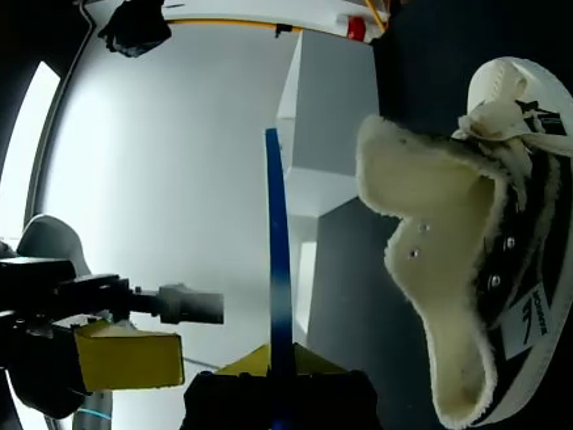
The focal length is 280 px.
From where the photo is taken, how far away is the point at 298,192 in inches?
20.15

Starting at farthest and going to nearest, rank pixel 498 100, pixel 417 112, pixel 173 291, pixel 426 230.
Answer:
1. pixel 417 112
2. pixel 173 291
3. pixel 426 230
4. pixel 498 100

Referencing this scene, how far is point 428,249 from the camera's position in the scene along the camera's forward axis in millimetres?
149

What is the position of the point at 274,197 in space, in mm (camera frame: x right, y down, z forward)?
(-5, -8, 126)

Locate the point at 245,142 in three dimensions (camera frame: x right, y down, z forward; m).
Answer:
(-0.249, -0.456, 1.672)

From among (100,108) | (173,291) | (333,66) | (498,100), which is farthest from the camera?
(100,108)

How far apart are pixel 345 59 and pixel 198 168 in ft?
4.43

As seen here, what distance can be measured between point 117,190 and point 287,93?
4.714ft

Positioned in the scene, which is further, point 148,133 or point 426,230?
point 148,133

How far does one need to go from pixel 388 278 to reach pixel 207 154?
150.5cm

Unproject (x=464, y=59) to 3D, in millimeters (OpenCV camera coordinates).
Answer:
(184, -169, 211)

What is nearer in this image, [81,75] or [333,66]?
[333,66]

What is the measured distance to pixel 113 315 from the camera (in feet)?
0.55

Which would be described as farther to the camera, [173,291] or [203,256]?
[203,256]

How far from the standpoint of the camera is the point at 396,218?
347mm

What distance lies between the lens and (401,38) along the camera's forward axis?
1.120 feet

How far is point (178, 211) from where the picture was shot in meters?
1.59

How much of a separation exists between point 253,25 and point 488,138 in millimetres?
1461

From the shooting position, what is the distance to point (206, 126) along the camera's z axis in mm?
1648

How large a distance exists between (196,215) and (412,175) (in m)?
1.59

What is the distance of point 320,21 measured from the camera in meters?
1.86

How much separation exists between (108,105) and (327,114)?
189.1 cm

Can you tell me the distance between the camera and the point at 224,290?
1.59 m
